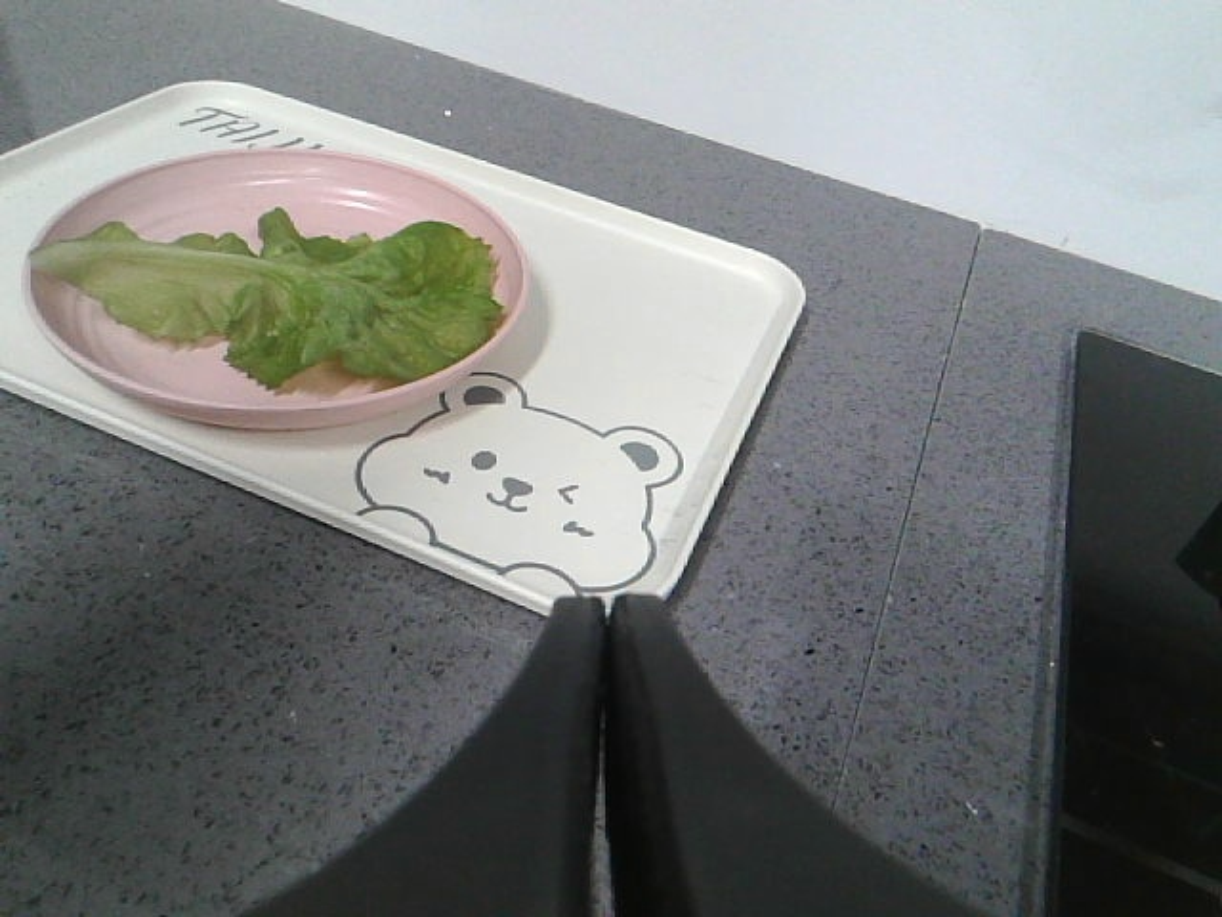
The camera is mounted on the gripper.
Jaw opening for the bear drawing?
Answer:
10.6 cm
I need to know which of the bear drawing and the pink plate is farther from the camera.
Answer:
the pink plate
